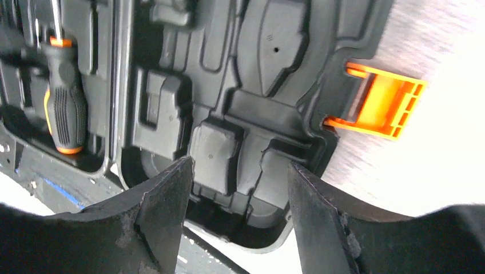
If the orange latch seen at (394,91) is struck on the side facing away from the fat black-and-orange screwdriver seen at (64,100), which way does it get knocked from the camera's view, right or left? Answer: left
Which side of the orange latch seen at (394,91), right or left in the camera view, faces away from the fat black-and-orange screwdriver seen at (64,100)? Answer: right
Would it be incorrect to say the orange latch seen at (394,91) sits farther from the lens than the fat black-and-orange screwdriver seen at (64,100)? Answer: yes
